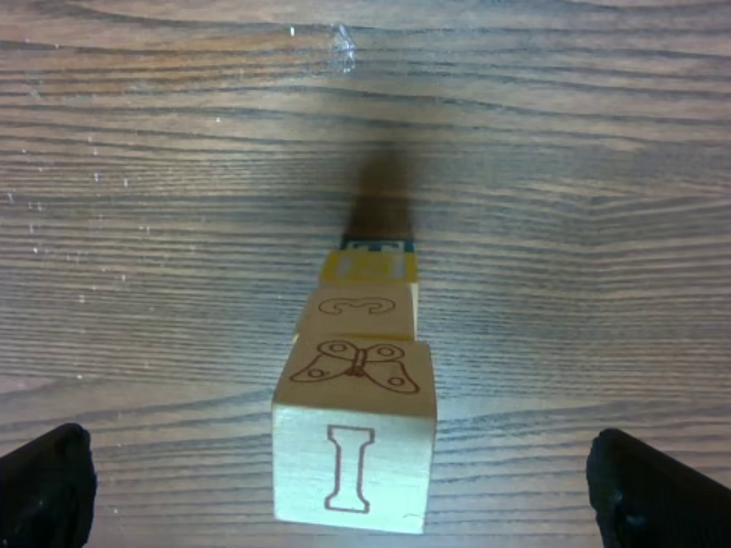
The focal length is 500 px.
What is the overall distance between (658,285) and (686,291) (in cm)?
1.1

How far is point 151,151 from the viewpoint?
0.197 meters

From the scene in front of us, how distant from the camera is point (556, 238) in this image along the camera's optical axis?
0.648ft

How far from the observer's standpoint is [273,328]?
0.219 meters

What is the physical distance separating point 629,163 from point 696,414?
0.384 feet

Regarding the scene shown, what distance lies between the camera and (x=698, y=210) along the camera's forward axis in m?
0.190

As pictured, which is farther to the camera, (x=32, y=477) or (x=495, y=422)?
(x=495, y=422)

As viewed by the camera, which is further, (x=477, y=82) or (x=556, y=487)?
(x=556, y=487)

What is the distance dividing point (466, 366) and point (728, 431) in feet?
0.390

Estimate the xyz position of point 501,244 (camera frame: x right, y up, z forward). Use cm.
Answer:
(5.5, 1.2, 20.0)

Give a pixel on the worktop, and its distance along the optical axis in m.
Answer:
(98,181), 0.202 m

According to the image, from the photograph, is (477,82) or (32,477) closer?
(32,477)

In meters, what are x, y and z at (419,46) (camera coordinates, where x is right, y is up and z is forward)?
(0.019, 0.082, 0.178)

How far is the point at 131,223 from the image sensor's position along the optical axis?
0.207m

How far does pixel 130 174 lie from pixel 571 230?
0.180m

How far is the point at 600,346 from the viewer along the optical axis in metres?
0.211

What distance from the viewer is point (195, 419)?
0.238 m

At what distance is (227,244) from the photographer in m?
0.208
